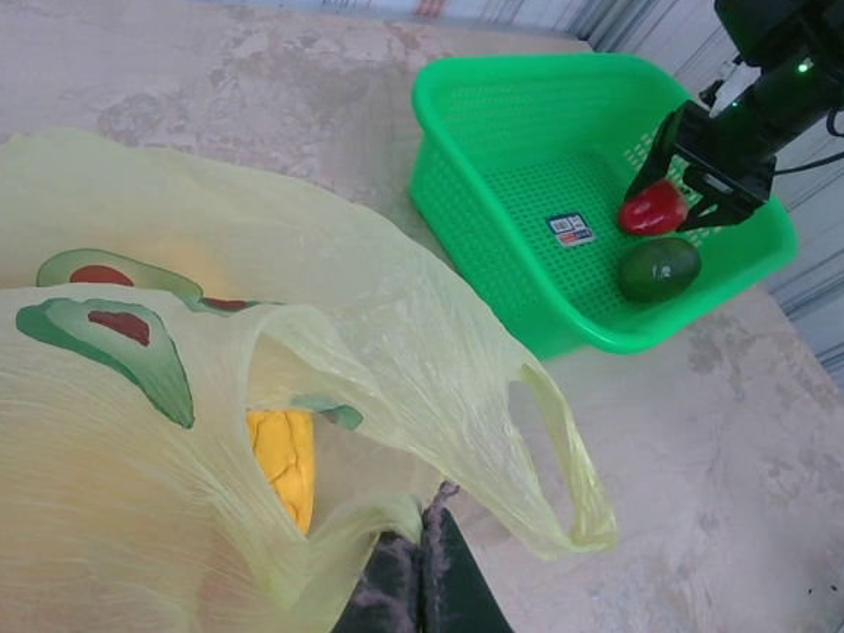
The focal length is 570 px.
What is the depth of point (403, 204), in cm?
48.3
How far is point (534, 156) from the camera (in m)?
0.586
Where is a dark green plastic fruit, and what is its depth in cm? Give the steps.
Pixel: (661, 267)
Opposite edges: (619, 286), (698, 252)
Size in pixels = sqrt((698 - 619)^2 + (286 - 252)^2) = 86 px
Real size ≈ 7.4 cm
Distance from the camera = focal length * real size / size in pixels = 570 * 7.4 / 86 = 49.0 cm
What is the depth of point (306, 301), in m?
0.257
